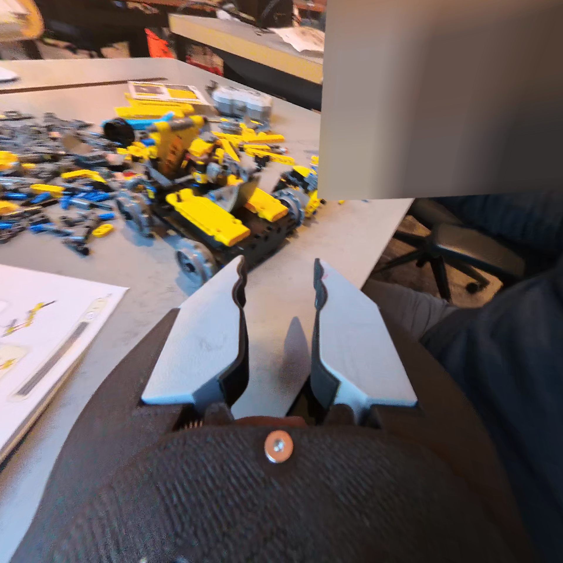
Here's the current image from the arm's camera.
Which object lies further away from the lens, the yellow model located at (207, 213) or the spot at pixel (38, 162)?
The spot at pixel (38, 162).
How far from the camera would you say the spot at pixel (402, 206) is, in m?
The camera is 0.325 metres from the spot at pixel (402, 206).
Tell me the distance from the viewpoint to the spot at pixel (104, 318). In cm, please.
Somewhere near 16.0 centimetres.
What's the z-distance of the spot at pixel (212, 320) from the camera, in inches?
It's 3.4 inches away.
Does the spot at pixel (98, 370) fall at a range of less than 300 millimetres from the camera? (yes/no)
Yes.
